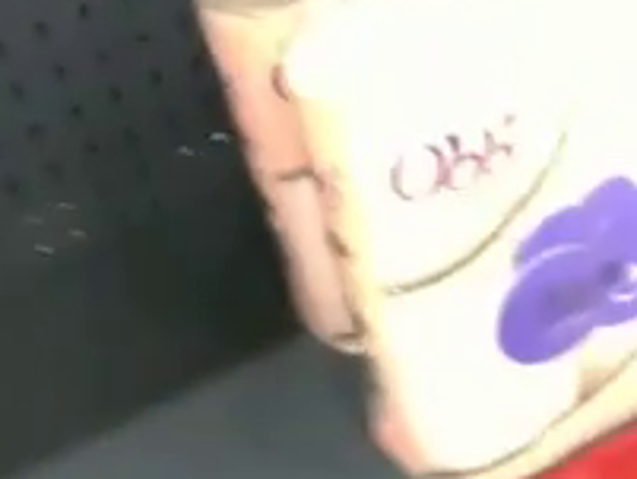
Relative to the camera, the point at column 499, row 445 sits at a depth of 0.379 m.
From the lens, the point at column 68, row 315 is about 0.559 m away.
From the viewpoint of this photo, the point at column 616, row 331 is 0.372 m away.
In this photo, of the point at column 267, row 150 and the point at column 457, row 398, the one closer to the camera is the point at column 457, row 398.
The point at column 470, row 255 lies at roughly 0.335 m from the camera.
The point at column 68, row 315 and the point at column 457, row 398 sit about 0.270 m from each other.
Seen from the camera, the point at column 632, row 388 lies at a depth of 0.391 m.
